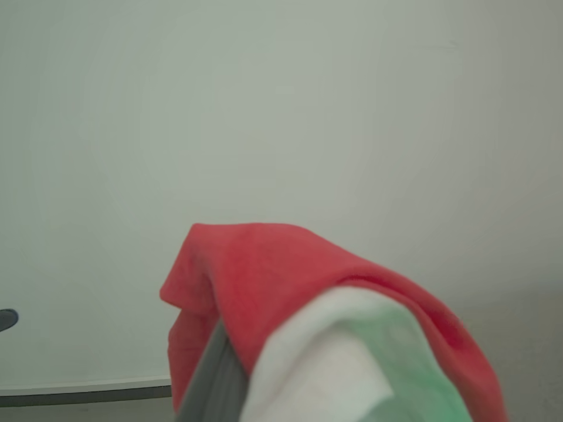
Input: From the camera, how far is pixel (22, 174)?
Output: 24.4 in
Input: What depth would a depth sensor at the camera report for pixel (509, 196)?
Output: 27.1 in
Input: What is the depth value of pixel (115, 371)?
Output: 28.2 in
Input: distance camera pixel (24, 191)
Output: 24.7 in
Input: Please report the distance between the lens and pixel (379, 156).
Output: 25.9 in
Input: How far apart are pixel (70, 401) and pixel (24, 191) in real space, point to point?
Output: 22.8 in
Input: Tell me the distance from the camera to pixel (70, 401).
Output: 28.2 in
Input: does the camera sit more than 60 in from pixel (62, 43)
Return a boolean.
Output: False
